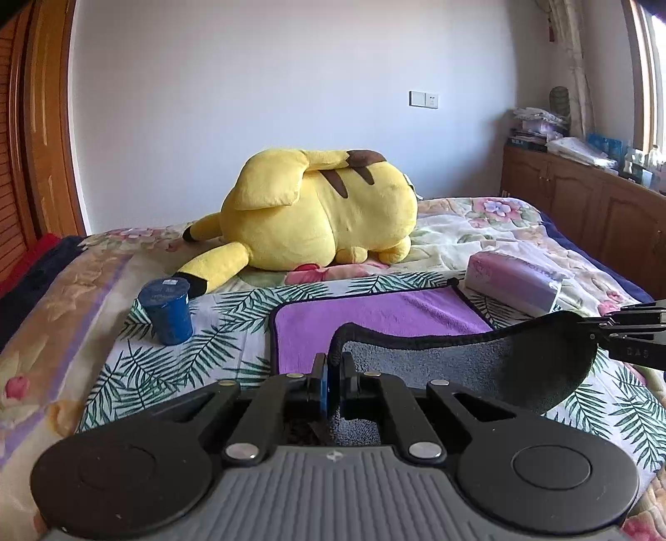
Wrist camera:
(1) Does the spot at 291,56 sit beyond the 80 centimeters mark from the camera?
Solution: yes
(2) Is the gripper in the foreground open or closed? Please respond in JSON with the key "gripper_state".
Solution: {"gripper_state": "closed"}
(3) Between the bed located at 243,316 and the blue cup located at 167,310, which is nearer the lens? Tell me briefly.
Solution: Should be the blue cup.
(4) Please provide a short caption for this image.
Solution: Gripper handling a cloth on a bed
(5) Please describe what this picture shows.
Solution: The picture shows a black gripper holding a grey and purple cloth over a bed, on which a large yellow plush toy, a blue container and a pinkish-purple pack are resting.
(6) Is distance camera to the large yellow plush toy located at 325,212 smaller than 35 centimeters?
Solution: no
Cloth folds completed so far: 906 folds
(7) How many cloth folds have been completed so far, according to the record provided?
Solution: A total of 906 folds have been completed so far.
(8) Next: the purple tissue pack located at 516,283 or the wooden cabinet located at 583,200, which is closer to the camera? Answer in a sentence.
Solution: Pretty sure it's the purple tissue pack.
